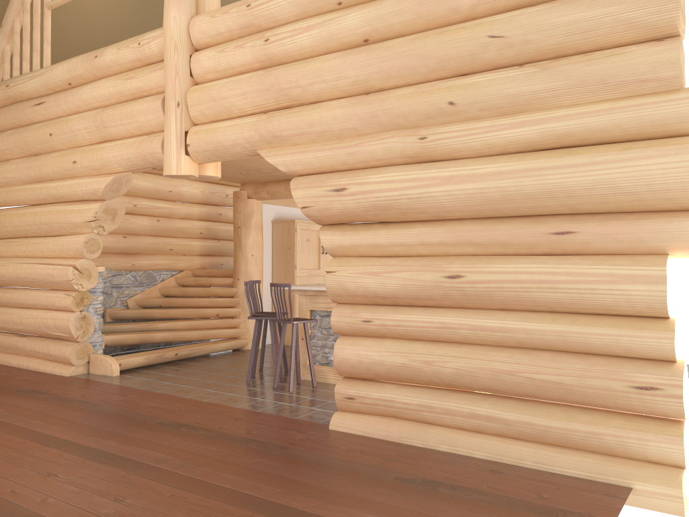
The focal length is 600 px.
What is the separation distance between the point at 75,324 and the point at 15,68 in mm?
4458

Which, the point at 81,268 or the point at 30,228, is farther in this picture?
the point at 30,228

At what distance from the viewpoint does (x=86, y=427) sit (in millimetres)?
5671

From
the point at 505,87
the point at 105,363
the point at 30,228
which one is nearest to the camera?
the point at 505,87

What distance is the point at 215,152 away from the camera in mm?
6757

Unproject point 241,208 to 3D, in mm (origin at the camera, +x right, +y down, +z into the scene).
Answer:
(-1884, -920, 10957)

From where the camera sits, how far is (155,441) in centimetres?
521

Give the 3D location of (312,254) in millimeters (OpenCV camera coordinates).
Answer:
(-635, -73, 11850)

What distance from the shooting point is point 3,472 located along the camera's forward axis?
14.5ft

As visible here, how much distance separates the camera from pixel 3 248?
9497mm

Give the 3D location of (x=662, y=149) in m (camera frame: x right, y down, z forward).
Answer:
(2.21, -0.75, 4.14)

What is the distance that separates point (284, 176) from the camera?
10113 millimetres

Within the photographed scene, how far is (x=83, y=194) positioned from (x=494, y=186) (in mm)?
5868

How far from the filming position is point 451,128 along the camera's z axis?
512cm

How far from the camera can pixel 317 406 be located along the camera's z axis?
21.3 ft

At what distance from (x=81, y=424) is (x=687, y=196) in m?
5.55

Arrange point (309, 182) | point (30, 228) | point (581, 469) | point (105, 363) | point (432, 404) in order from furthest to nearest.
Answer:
point (30, 228)
point (105, 363)
point (309, 182)
point (432, 404)
point (581, 469)

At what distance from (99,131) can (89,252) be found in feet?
5.53

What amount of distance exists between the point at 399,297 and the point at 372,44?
2389 mm

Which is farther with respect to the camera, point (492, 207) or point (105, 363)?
point (105, 363)

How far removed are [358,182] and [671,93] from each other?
102 inches

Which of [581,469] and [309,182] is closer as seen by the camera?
[581,469]

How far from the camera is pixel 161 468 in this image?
4523 millimetres
